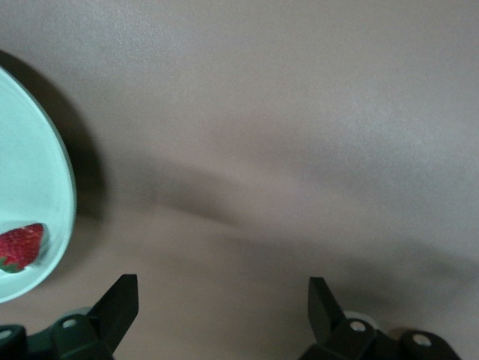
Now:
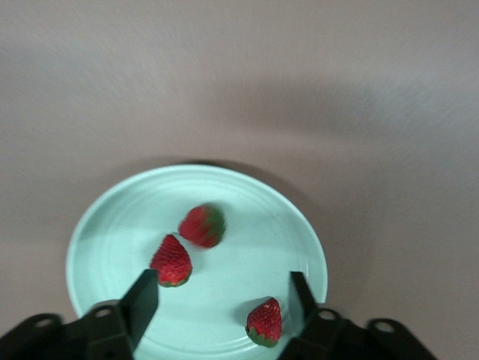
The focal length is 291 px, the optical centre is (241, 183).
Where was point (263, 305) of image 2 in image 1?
[21, 228]
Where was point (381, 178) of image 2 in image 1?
[164, 111]
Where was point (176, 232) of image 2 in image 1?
out of view
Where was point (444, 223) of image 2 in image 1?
[232, 180]
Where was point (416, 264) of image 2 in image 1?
[201, 222]
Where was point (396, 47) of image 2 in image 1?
out of view
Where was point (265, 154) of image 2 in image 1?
[36, 51]
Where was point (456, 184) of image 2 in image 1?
[246, 139]
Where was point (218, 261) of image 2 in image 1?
out of view
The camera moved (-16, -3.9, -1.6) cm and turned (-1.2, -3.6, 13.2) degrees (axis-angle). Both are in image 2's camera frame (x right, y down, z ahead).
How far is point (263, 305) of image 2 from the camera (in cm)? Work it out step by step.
Same point in image 1: (21, 228)
Lens distortion: small
Corrected for the turn = (21, 228) rotated by (1.2, 3.6, -13.2) degrees = (64, 265)
Parallax in x = 64 − 263 = -199 px
Pixels from centre = 64 − 241 = -177 px
Depth = (focal length × move right − pixels from centre × move ahead) / parallax = (291 × (-16) − (-177) × (-1.6)) / (-199) = (-4656 − 283.2) / (-199) = -4939.2 / (-199) = 24.8 cm
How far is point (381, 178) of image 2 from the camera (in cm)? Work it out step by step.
Same point in image 1: (164, 111)
Lens distortion: small
Corrected for the turn = (164, 111) rotated by (1.2, 3.6, -13.2) degrees = (168, 123)
Parallax in x = 168 − 381 = -213 px
Pixels from centre = 168 − 241 = -73 px
Depth = (focal length × move right − pixels from centre × move ahead) / parallax = (291 × (-16) − (-73) × (-1.6)) / (-213) = (-4656 − 116.8) / (-213) = -4772.8 / (-213) = 22.4 cm
